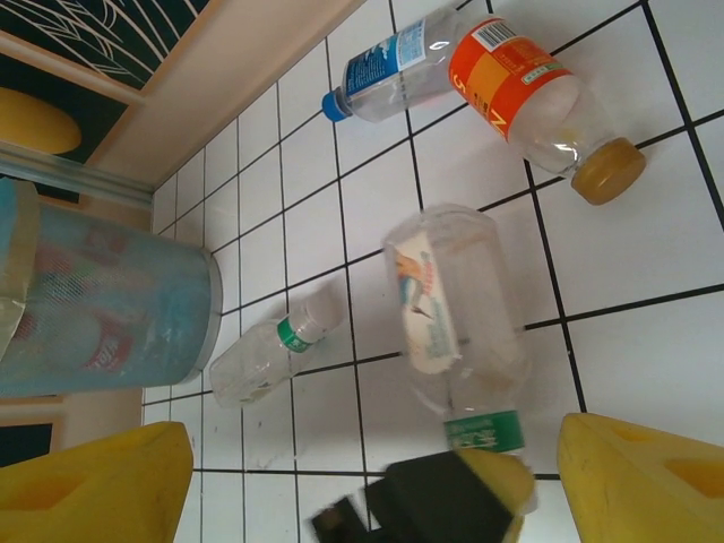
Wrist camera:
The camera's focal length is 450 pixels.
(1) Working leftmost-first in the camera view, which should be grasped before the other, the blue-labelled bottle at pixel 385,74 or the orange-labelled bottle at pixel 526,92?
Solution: the blue-labelled bottle
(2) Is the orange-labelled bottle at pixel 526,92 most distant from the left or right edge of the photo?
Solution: left
